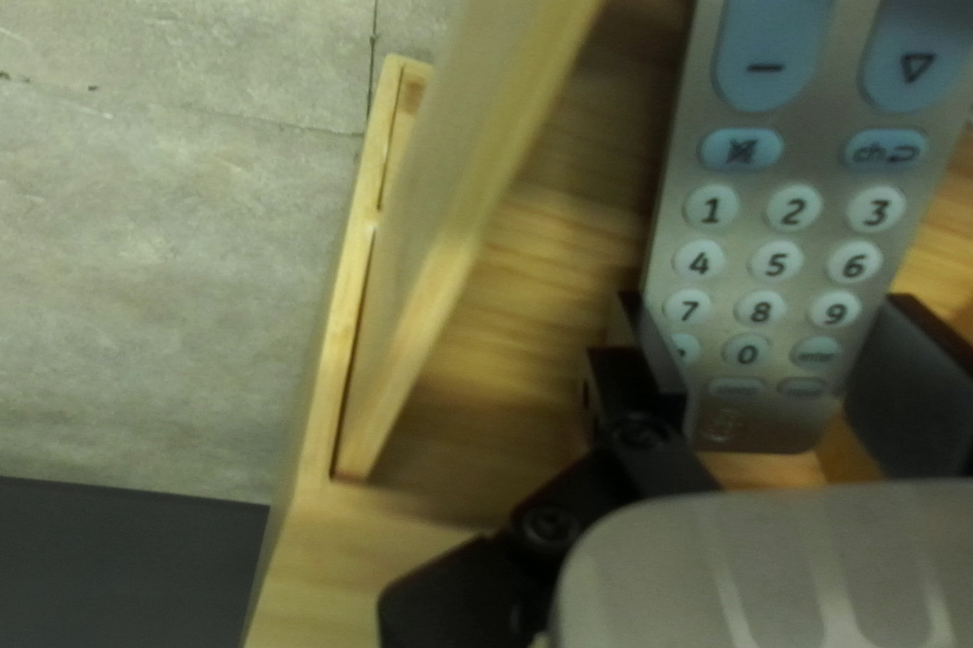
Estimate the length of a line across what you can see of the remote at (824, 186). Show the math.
Real size: about 4.7 cm
Opposite edges: (667, 155), (925, 206)
Size in pixels = sqrt((925 - 667)^2 + (206 - 155)^2) = 263 px
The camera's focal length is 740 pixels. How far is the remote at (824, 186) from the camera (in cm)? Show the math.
Distance = focal length * real size / size in pixels = 740 * 4.7 / 263 = 13.2 cm
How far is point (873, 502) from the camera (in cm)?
7.9
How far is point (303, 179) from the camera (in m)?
0.282
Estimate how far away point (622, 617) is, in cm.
7.0
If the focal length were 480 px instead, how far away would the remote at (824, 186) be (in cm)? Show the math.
Distance = focal length * real size / size in pixels = 480 * 4.7 / 263 = 8.6 cm
